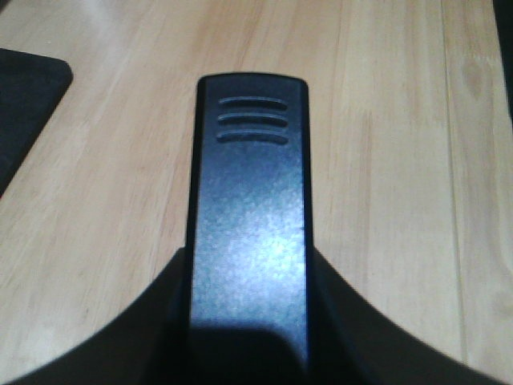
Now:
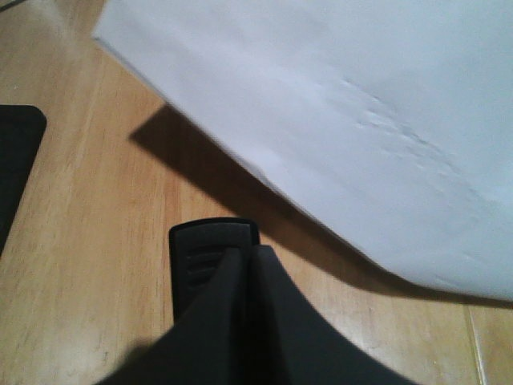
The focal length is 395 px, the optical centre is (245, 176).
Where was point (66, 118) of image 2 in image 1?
[93, 78]
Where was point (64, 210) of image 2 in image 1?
[73, 164]
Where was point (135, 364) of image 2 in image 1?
on the gripper
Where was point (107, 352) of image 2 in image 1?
[88, 308]
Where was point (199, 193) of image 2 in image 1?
hidden
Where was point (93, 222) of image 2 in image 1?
[99, 180]
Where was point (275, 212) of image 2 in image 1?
hidden
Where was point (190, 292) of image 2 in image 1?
moved
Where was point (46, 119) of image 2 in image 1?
[73, 75]
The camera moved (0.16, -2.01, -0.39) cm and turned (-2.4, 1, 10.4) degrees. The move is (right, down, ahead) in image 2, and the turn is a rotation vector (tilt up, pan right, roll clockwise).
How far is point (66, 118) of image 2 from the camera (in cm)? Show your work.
Same point in image 1: (93, 78)
Lens distortion: small
With the camera's turn undone = (93, 78) rotated by (2.4, -1, -10.4) degrees = (66, 90)
Disparity in y = 90 - 118 = -28 px
Pixels from centre = 90 - 176 = -86 px
Depth = (focal length * move down - pixels from centre * move ahead) / disparity = (395 * (-2.01) - (-86) * (-0.39)) / (-28) = (-793.95 - 33.54) / (-28) = -827.49 / (-28) = 29.6 cm
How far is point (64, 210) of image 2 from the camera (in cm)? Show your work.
Same point in image 1: (73, 164)
Lens distortion: small
With the camera's turn undone = (73, 164) rotated by (2.4, -1, -10.4) degrees = (64, 180)
Disparity in y = 180 - 210 = -30 px
Pixels from centre = 180 - 176 = 4 px
Depth = (focal length * move down - pixels from centre * move ahead) / disparity = (395 * (-2.01) - 4 * (-0.39)) / (-30) = (-793.95 - (-1.56)) / (-30) = -792.39 / (-30) = 26.4 cm
